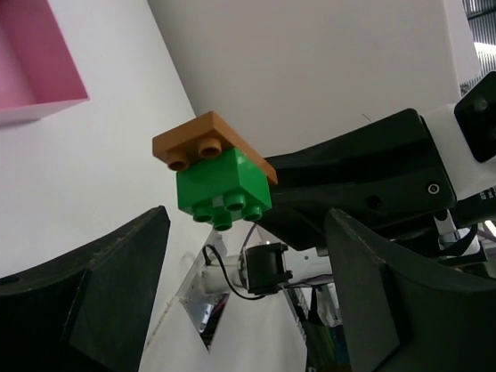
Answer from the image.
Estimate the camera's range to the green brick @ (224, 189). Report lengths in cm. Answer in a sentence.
It's 14.3 cm away.

